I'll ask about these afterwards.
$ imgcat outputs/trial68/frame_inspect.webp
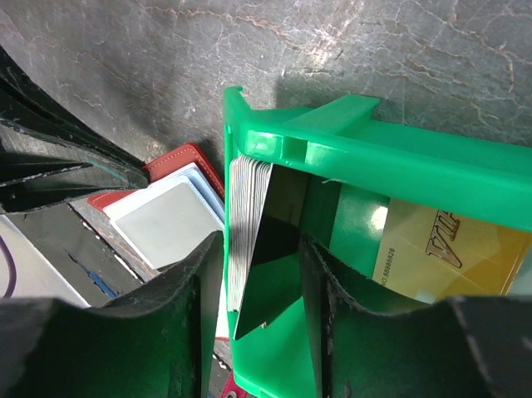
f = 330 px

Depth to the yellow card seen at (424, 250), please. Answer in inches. About 5.3 in
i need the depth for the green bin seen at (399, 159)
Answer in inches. About 3.0 in
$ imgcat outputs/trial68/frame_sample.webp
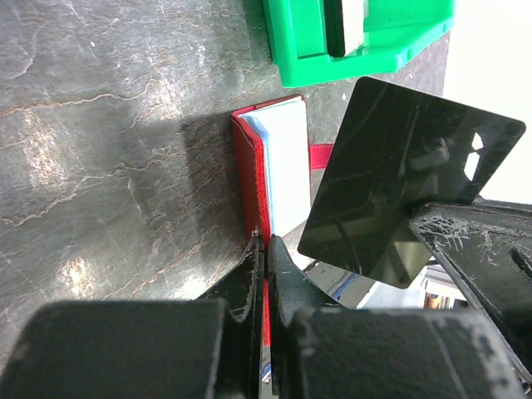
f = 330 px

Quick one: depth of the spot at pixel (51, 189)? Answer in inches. About 4.9 in
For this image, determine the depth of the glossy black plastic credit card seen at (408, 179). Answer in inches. About 4.6 in
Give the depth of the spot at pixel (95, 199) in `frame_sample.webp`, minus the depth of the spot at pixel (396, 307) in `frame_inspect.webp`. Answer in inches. 2.8 in
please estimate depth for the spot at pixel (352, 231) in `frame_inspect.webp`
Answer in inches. About 6.7 in
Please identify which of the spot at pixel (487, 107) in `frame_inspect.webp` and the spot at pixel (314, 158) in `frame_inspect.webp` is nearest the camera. The spot at pixel (314, 158) in `frame_inspect.webp`
